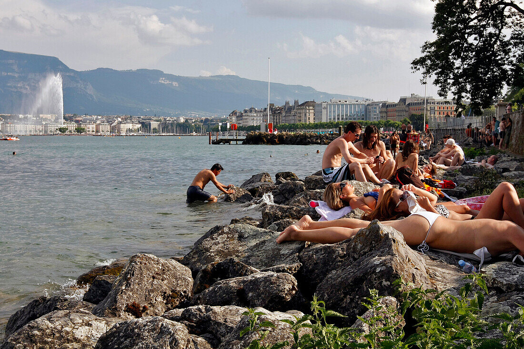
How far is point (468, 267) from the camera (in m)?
4.379
